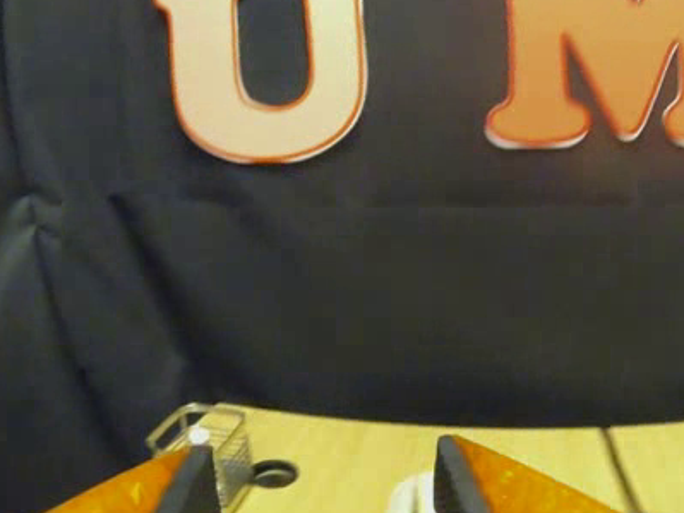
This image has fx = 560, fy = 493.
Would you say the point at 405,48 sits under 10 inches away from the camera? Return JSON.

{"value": false}

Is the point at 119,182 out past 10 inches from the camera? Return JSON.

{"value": true}

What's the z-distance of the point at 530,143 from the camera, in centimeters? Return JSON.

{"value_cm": 54.8}

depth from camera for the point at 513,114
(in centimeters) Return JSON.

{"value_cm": 54.2}

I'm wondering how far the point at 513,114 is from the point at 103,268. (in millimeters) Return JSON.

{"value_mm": 598}

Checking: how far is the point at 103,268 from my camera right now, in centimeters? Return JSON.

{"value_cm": 74.5}

